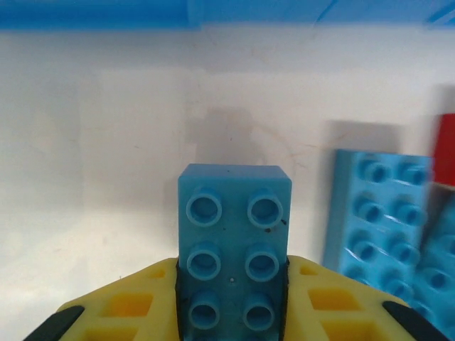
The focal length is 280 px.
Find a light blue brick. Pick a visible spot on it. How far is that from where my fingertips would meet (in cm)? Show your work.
Where the fingertips would meet: pixel (232, 274), depth ≈ 9.4 cm
Light blue brick: pixel (232, 206), depth ≈ 7.8 cm
Ahead = object depth − fingertip depth = 7.8 − 9.4 = -1.6 cm
Right of the fingertips ≈ 0.0 cm
Down from the fingertips ≈ -2.5 cm
Total distance = √(ahead² + right² + down²) = √((-1.6)² + 0.0² + (-2.5)²) = 3.0 cm
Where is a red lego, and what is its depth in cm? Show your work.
Pixel: (444, 148)
Edge pixels: (443, 114), (443, 184)
Size in pixels = 184 − 114 = 70 px
Actual size ≈ 3.2 cm
Depth = focal length × actual size / size in pixels = 280 × 3.2 / 70 = 12.8 cm
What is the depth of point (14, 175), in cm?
12.6
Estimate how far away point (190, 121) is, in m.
0.126
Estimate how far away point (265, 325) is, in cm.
7.8
